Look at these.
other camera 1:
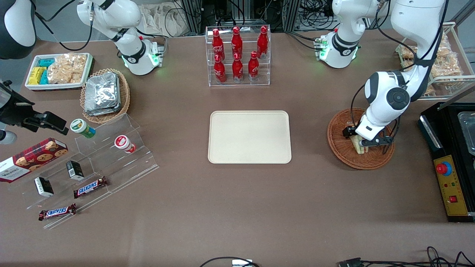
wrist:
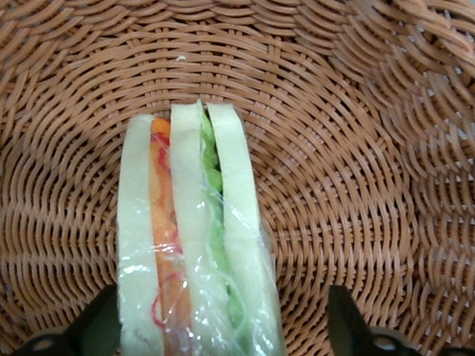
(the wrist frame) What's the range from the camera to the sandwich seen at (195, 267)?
About 119 millimeters.
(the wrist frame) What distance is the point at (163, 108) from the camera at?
About 176 millimeters.
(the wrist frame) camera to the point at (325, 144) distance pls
About 172 millimeters.
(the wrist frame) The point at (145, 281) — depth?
About 119 millimeters.
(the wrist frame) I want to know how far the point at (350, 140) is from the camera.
About 169 millimeters.
